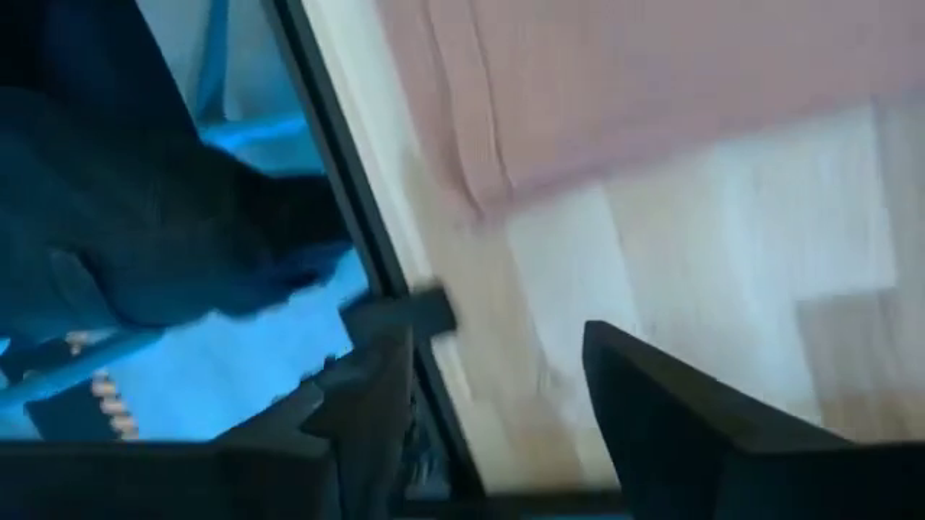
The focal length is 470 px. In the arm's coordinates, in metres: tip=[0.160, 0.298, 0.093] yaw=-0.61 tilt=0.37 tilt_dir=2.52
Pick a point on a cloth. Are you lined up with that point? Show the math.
Cloth: pixel (564, 88)
Spot straight below the gripper: (572, 228)
Gap right in the image ≈ -0.007 m
Gap up in the image ≈ 0.054 m
Image right, in the arm's axes = (cos(yaw), sin(yaw)) = (cos(-0.61), sin(-0.61)) = (0.820, -0.573)
Image up, in the arm's axes = (-sin(yaw), cos(yaw)) = (0.573, 0.820)
Move = gap right × image right + gap up × image up = -0.007 × (0.820, -0.573) + 0.054 × (0.573, 0.820) = (0.025, 0.048) m
New position = tip + move = (0.160, 0.298) + (0.025, 0.048) = (0.185, 0.346) m
Length of the move = √(0.025² + 0.048²) = 0.054 m
Lined up (within 0.02 m)? 0.054 ≥ 0.02, so no
